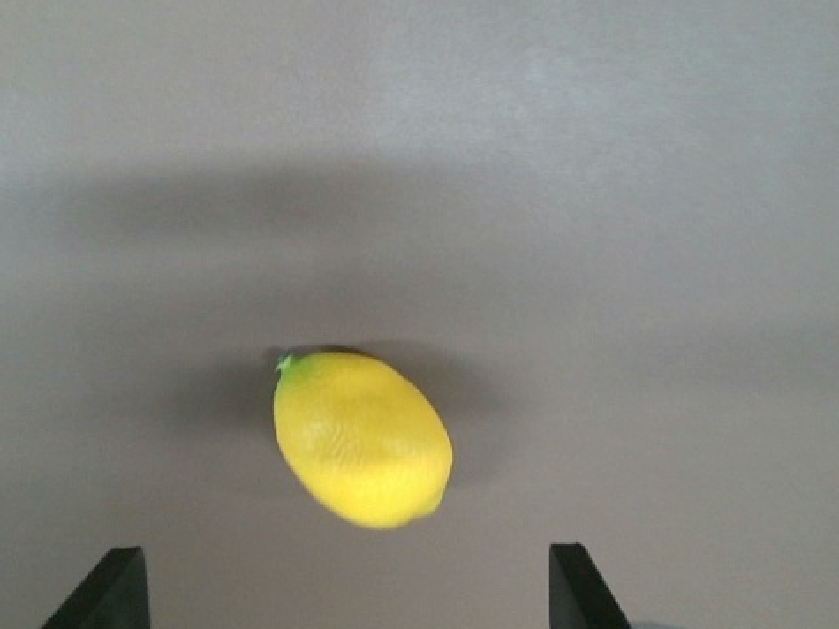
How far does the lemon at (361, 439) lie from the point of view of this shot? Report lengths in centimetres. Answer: 26.7 cm
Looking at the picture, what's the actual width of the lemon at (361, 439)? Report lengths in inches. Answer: 2.8 in
